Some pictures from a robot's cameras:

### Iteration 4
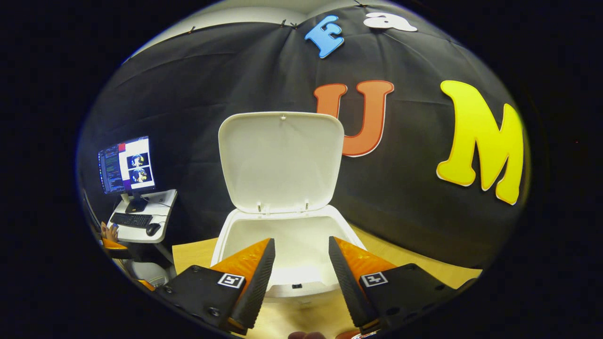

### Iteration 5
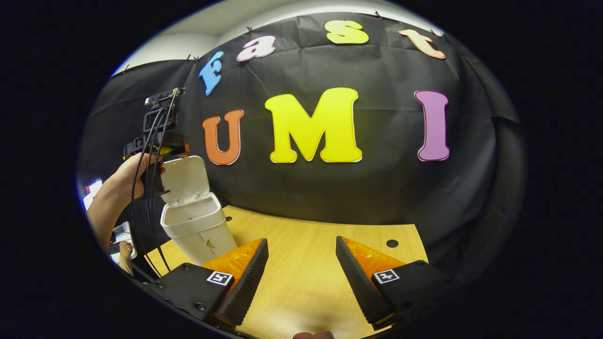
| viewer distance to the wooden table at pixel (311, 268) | 0.429 m |
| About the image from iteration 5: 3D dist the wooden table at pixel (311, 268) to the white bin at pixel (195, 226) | 0.401 m |
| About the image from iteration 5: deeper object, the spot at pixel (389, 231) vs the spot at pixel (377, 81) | the spot at pixel (389, 231) |
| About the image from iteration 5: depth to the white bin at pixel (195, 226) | 0.304 m |
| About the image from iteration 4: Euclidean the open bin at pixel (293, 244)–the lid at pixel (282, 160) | 0.228 m |
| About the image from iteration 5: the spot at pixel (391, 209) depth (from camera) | 0.555 m |
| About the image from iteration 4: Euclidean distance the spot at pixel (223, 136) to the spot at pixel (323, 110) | 0.449 m |
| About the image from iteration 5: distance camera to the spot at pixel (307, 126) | 0.532 m |
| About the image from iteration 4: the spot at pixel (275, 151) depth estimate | 0.224 m |
